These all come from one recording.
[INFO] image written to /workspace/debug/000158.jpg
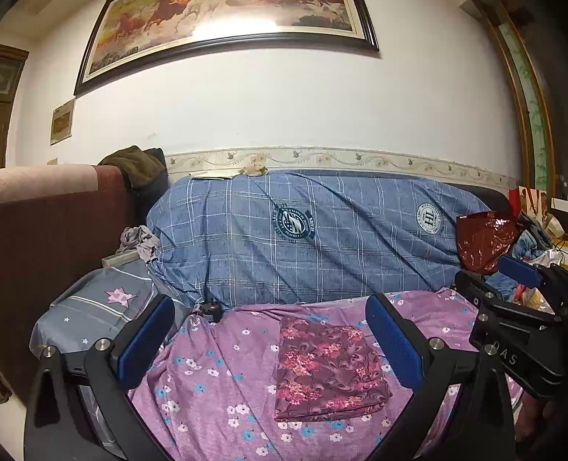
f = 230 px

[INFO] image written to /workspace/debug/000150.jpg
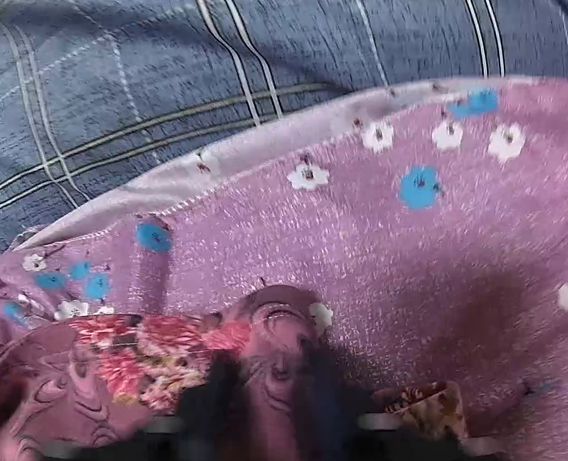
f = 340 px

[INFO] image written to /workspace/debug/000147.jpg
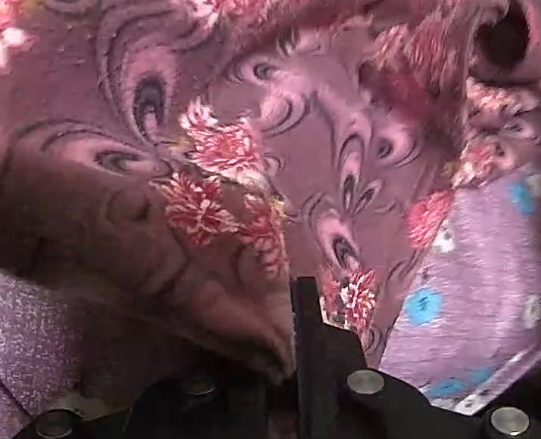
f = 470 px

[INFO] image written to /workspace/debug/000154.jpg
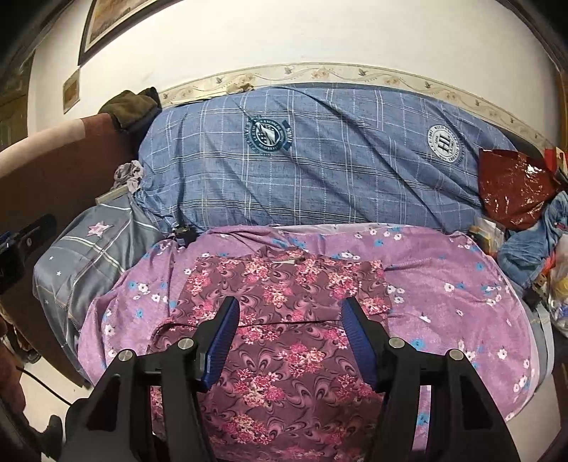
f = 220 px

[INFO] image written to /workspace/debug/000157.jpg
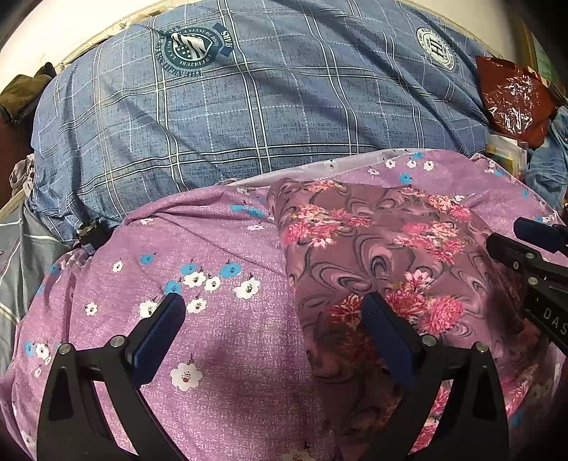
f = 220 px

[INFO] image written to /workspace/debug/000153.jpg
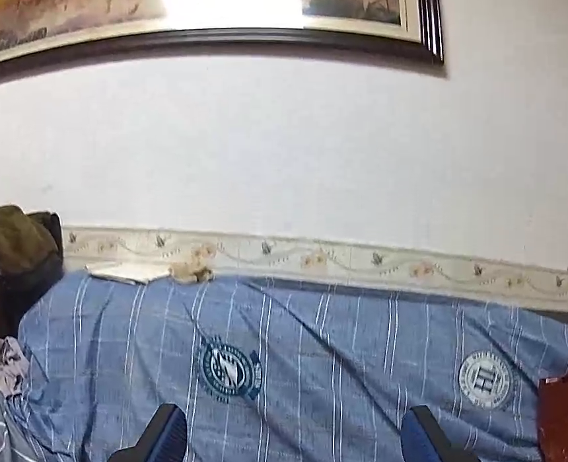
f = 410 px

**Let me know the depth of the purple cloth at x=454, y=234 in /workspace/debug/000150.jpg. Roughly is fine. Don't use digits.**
fourteen centimetres

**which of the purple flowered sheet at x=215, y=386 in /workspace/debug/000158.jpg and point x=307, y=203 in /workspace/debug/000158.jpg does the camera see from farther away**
point x=307, y=203 in /workspace/debug/000158.jpg

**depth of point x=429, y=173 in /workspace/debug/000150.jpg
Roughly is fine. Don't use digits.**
sixteen centimetres

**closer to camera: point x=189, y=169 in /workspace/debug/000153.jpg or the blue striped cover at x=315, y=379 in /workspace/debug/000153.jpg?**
the blue striped cover at x=315, y=379 in /workspace/debug/000153.jpg

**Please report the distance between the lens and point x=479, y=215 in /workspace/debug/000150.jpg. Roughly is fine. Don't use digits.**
fourteen centimetres

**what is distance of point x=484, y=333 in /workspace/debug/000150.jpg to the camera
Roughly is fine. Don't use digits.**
eleven centimetres

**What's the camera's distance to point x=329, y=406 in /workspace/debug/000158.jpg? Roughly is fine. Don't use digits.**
thirty centimetres

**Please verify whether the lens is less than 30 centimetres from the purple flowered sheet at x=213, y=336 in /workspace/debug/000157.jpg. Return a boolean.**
true

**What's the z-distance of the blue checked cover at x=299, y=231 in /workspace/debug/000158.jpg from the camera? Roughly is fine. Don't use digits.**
seventy-four centimetres

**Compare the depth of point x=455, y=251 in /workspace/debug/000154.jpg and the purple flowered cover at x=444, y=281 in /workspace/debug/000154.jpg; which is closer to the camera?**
the purple flowered cover at x=444, y=281 in /workspace/debug/000154.jpg

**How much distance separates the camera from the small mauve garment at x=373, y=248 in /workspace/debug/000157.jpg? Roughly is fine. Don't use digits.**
fourteen centimetres

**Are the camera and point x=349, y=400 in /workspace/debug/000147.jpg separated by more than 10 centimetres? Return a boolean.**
false

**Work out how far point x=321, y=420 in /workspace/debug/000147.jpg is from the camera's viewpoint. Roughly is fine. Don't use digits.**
eight centimetres

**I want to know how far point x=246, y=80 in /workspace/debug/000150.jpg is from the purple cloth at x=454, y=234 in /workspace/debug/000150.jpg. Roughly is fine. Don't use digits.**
fourteen centimetres

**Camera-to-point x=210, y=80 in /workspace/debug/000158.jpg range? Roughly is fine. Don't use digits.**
eighty-nine centimetres

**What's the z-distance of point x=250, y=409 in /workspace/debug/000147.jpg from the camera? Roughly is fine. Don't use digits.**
eight centimetres

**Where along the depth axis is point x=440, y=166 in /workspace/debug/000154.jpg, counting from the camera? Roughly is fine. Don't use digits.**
fifty centimetres

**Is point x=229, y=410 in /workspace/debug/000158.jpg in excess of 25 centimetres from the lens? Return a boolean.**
true

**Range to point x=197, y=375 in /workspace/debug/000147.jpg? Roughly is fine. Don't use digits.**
nine centimetres

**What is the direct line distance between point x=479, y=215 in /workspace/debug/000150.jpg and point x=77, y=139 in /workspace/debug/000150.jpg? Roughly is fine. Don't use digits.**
twenty-four centimetres

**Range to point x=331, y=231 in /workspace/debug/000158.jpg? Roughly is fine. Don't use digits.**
seventy-four centimetres

